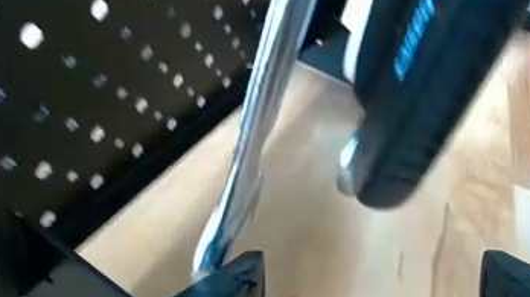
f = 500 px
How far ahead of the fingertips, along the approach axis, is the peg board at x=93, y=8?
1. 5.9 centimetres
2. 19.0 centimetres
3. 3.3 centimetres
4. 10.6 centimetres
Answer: 1. 5.9 centimetres
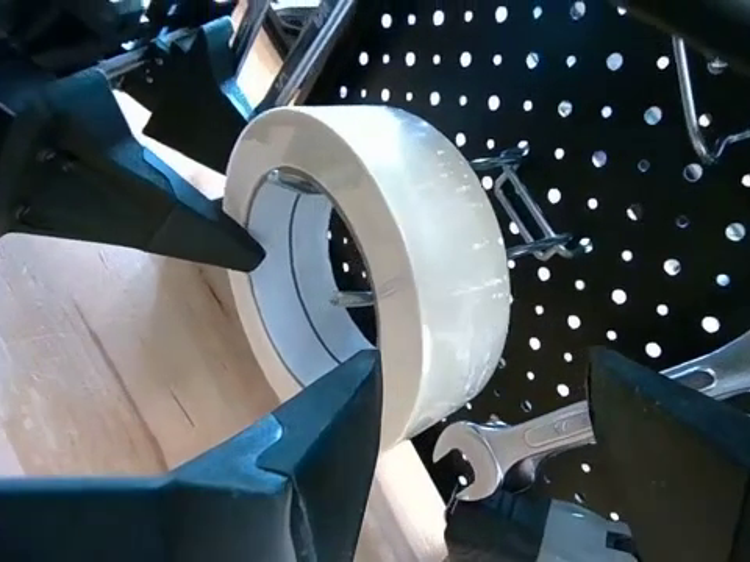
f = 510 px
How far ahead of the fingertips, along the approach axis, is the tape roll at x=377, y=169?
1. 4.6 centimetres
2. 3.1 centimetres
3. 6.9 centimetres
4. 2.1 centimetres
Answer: 2. 3.1 centimetres
